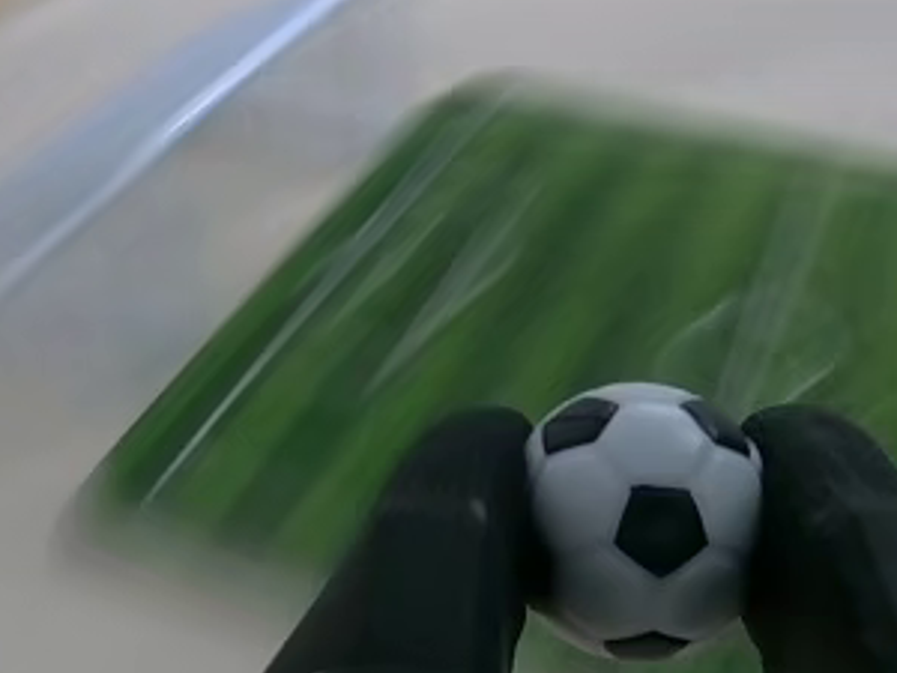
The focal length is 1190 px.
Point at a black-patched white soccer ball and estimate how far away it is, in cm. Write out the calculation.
Pixel: (644, 518)
Endpoints: (635, 384), (662, 657)
Size in the image = sqrt((662 - 635)^2 + (657 - 384)^2) = 274 px
Real size: about 2.1 cm
Depth = focal length * real size / size in the image = 1190 * 2.1 / 274 = 9.1 cm
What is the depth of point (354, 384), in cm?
27.0
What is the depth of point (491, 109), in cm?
36.8
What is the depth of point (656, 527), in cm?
8.6
